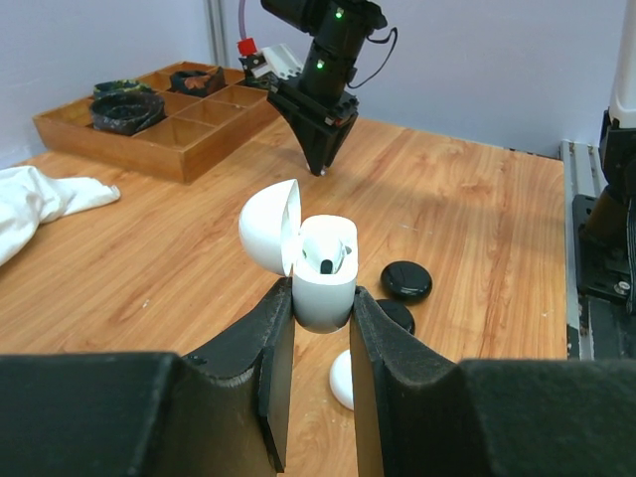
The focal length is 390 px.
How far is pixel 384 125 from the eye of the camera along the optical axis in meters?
0.700

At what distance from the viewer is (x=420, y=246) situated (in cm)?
43.0

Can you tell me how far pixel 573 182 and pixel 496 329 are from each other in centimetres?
34.7

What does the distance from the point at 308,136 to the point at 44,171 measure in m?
0.366

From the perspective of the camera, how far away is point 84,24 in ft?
1.965

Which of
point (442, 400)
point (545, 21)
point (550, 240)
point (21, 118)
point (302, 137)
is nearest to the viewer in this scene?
point (442, 400)

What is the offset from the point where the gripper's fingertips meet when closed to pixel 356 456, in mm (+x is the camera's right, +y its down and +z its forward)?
(22, 123, 106)

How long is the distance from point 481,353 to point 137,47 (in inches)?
29.38

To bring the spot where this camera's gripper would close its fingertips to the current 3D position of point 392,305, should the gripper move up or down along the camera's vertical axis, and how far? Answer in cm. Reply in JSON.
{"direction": "down", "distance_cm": 3.6}

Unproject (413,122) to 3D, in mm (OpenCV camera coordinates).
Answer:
(181, -240, 781)

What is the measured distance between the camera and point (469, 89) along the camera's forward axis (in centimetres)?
70.3

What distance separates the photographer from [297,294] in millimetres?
119

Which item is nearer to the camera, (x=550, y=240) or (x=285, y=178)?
(x=550, y=240)

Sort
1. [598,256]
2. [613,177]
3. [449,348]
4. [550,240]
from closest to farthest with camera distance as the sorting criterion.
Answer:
[449,348]
[613,177]
[598,256]
[550,240]

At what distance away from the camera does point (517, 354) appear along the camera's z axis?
325 millimetres

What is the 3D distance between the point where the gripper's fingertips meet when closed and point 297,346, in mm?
186

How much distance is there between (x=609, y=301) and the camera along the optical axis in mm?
376

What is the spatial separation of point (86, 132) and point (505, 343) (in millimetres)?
569

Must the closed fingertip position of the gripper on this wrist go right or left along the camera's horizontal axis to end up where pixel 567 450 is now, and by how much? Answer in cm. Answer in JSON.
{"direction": "right", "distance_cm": 1.9}

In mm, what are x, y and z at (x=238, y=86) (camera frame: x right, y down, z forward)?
(-151, -274, 683)

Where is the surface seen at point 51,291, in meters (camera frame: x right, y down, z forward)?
(-0.254, 0.046, 0.357)

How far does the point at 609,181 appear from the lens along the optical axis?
38.3 centimetres

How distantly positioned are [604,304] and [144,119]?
58.6 centimetres

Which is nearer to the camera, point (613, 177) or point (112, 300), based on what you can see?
point (112, 300)

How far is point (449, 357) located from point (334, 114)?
30.8 cm

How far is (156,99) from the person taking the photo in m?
0.552

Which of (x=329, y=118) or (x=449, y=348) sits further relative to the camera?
(x=329, y=118)
